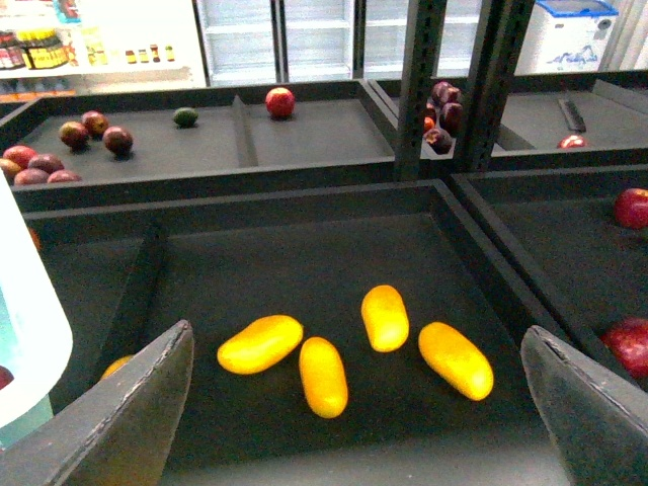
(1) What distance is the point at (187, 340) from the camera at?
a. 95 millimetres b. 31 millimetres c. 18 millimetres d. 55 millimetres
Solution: a. 95 millimetres
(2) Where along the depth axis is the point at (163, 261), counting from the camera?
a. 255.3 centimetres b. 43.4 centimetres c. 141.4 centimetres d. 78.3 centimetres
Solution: d. 78.3 centimetres
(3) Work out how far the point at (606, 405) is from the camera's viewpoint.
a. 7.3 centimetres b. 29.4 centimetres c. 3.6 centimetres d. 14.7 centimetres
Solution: a. 7.3 centimetres
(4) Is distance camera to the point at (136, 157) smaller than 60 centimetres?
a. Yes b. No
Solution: b. No
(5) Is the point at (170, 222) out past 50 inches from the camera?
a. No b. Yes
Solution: a. No
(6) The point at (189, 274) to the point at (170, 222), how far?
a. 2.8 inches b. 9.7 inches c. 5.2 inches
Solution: c. 5.2 inches
